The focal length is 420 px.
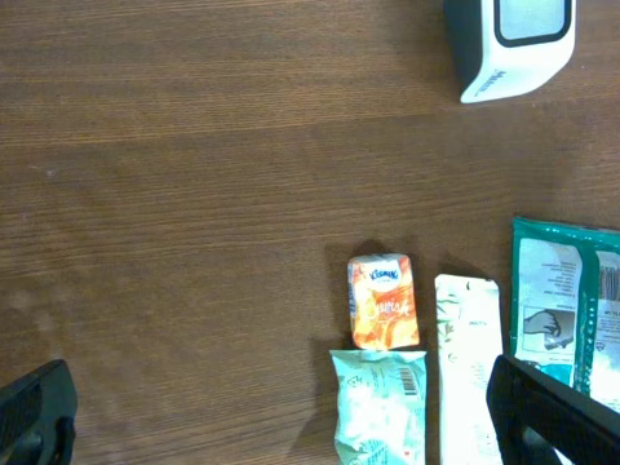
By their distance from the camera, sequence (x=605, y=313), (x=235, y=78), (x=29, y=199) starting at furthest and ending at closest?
(x=605, y=313) → (x=235, y=78) → (x=29, y=199)

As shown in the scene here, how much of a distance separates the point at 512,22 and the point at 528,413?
14.47 inches

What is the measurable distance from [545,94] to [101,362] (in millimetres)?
492

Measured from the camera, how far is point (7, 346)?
1.046 ft

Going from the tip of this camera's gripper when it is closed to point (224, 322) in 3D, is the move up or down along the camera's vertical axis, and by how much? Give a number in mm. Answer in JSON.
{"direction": "down", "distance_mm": 43}

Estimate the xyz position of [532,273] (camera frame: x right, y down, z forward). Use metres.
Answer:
(0.203, 0.037, 0.395)

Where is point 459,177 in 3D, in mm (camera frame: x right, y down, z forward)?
(143, -53, 412)

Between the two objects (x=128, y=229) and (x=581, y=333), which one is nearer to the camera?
(x=128, y=229)

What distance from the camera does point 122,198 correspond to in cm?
34.9

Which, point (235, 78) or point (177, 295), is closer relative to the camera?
point (177, 295)

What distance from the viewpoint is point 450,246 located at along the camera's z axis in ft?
1.32

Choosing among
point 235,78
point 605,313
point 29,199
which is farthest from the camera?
point 605,313

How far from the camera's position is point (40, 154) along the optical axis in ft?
1.11

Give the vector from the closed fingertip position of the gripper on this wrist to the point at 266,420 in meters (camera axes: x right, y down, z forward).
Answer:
(-0.030, 0.126, 0.258)

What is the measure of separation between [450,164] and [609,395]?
0.26 m

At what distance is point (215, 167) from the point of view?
0.37m

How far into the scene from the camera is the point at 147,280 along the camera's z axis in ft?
1.14

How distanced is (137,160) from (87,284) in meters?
0.11

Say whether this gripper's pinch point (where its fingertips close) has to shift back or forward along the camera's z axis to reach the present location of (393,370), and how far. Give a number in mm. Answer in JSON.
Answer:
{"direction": "forward", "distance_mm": 258}

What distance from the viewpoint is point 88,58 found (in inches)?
14.02

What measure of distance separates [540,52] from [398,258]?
21.5 centimetres

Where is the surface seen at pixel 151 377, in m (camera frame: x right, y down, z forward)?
(-0.131, 0.120, 0.338)

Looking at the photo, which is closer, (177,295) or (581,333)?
(177,295)

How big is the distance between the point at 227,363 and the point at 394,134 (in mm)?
258

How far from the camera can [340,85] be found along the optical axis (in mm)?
399

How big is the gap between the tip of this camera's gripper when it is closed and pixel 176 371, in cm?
28.1

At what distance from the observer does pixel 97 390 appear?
1.080 ft
